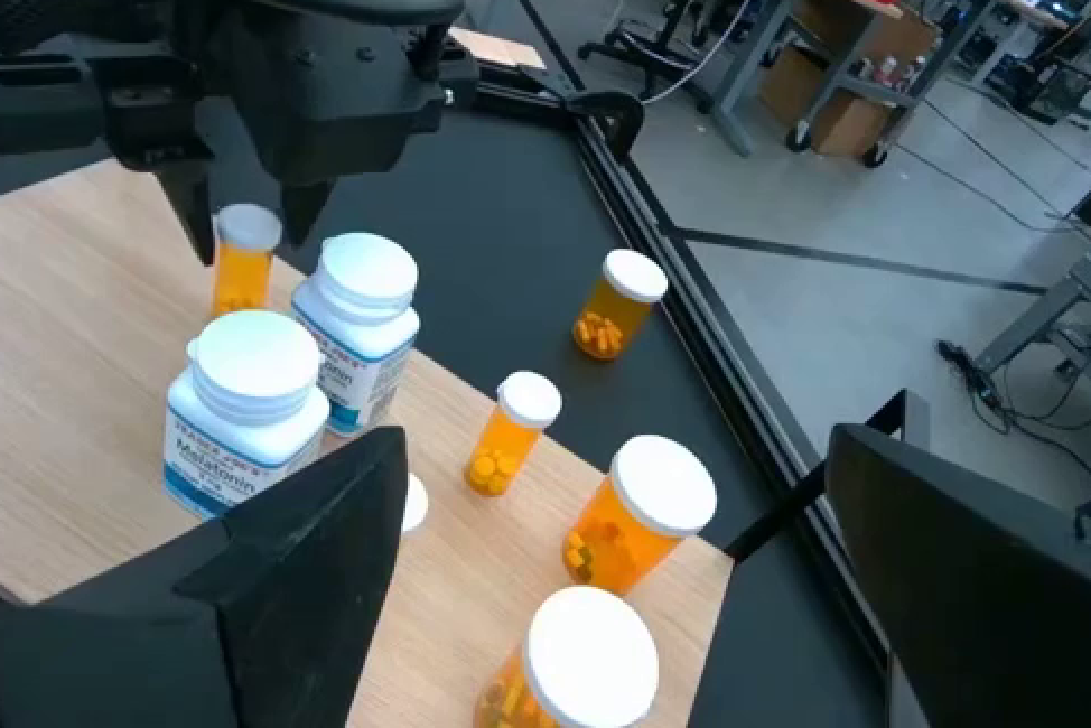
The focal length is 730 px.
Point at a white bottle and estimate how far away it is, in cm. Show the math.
Pixel: (245, 415)
Edge pixels: (166, 413), (325, 413)
Apparent size = 325 - 166 = 159 px
Actual size ≈ 5.3 cm
Depth = focal length × actual size / apparent size = 730 × 5.3 / 159 = 24.3 cm
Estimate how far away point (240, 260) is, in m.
0.318
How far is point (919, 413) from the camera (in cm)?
27.3
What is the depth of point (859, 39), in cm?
329.0
